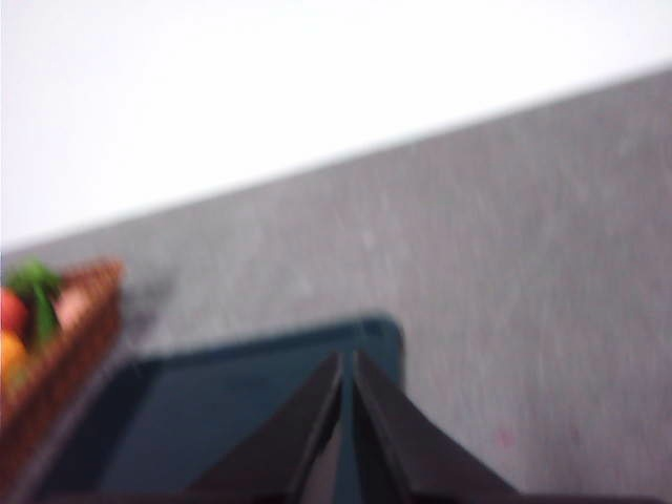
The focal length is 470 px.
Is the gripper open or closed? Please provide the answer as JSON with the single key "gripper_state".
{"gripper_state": "closed"}
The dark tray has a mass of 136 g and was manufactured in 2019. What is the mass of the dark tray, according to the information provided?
The dark tray has a mass of 136 g.
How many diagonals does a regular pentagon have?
Five diagonals
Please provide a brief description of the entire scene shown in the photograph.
The slightly blurry photograph shows a grey, speckled surface with a bright white background beyond it. A dark tray-like object with a raised rim lies in the lower left part of the view, and a brown basket-like container holding red, orange, pink and green items stands at the left edge. Dark gripper fingers extend into the view from the bottom.
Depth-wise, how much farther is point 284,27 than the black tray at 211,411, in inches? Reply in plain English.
The extra depth of point 284,27 over the black tray at 211,411 is 12.4 in.
